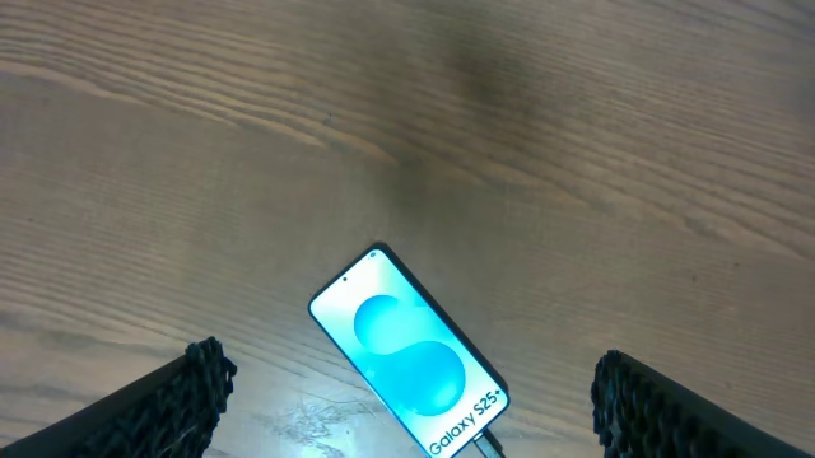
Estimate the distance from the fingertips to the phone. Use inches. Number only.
8.9
